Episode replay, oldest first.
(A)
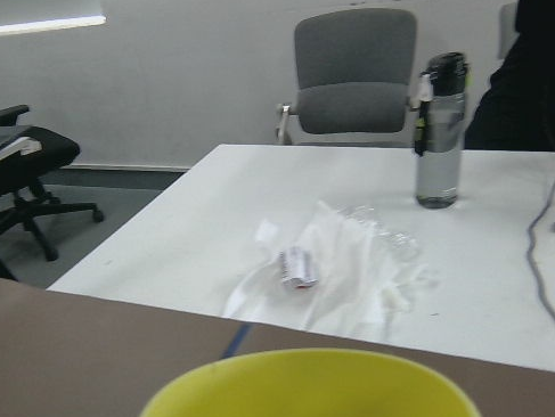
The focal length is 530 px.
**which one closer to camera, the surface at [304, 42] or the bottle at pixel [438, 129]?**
bottle at pixel [438, 129]

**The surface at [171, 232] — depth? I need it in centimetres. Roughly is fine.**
90

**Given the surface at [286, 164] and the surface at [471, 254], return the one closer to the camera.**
surface at [471, 254]

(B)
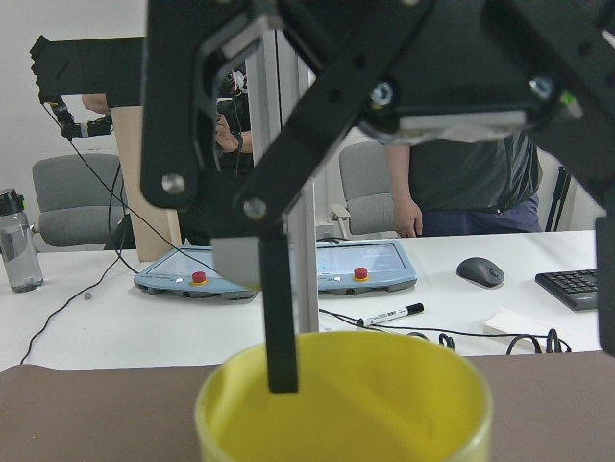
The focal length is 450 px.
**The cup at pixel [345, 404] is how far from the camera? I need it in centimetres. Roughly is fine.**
14

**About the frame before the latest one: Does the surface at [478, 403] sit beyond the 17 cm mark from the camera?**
yes

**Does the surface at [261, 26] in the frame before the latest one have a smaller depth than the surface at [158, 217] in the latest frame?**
no

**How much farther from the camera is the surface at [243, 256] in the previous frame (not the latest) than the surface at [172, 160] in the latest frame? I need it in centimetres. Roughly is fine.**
68

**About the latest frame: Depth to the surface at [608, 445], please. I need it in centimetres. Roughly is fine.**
43

